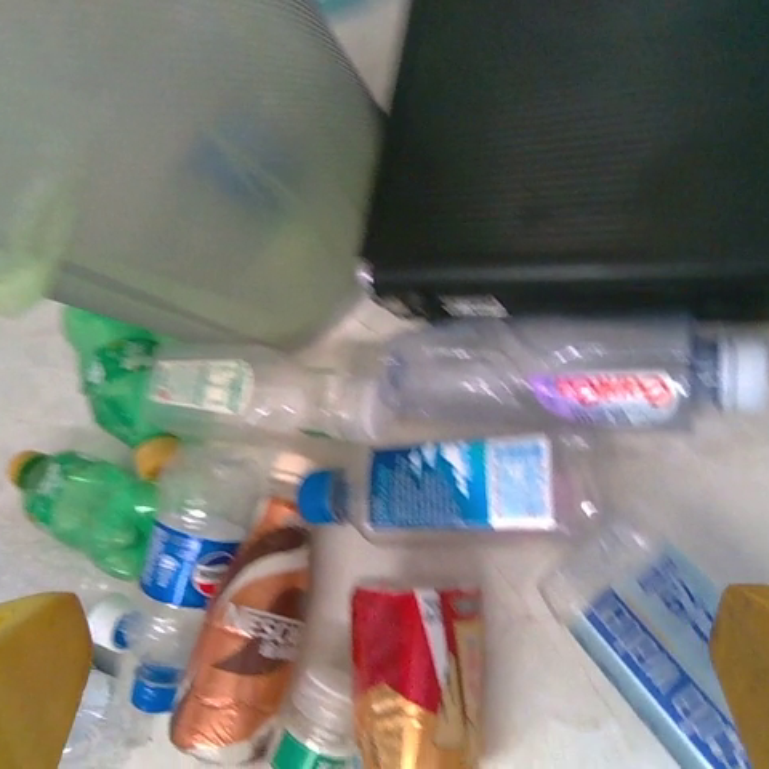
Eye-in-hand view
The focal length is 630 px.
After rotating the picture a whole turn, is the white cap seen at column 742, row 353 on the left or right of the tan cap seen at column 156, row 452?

right

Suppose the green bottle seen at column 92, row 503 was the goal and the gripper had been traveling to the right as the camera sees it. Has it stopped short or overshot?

overshot

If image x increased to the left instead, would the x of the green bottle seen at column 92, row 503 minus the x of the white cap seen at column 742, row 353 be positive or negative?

positive

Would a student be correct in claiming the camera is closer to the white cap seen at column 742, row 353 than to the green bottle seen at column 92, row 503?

yes

